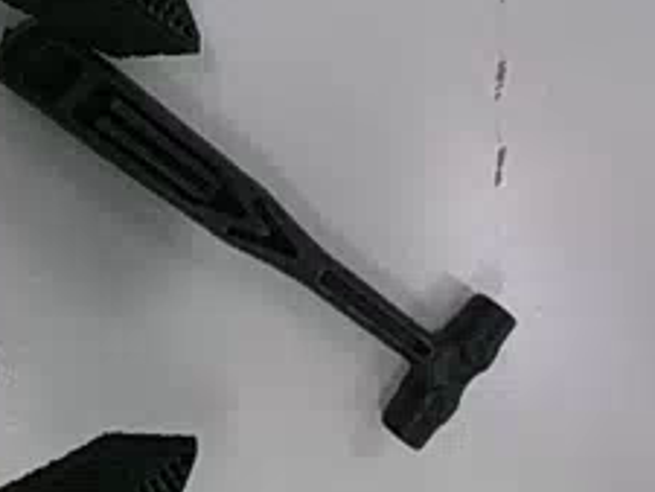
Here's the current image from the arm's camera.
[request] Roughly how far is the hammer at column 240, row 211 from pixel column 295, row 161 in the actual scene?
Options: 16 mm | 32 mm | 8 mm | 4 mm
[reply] 32 mm
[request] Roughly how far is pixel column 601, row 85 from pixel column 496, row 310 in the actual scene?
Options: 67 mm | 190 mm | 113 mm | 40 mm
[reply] 113 mm
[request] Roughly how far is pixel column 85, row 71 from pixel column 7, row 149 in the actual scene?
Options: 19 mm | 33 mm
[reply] 33 mm
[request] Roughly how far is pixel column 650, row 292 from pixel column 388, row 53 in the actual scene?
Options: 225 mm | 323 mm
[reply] 225 mm
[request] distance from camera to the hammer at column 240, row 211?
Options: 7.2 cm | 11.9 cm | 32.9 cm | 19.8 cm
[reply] 19.8 cm
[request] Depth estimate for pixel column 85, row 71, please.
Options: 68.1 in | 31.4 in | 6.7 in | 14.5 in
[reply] 6.7 in
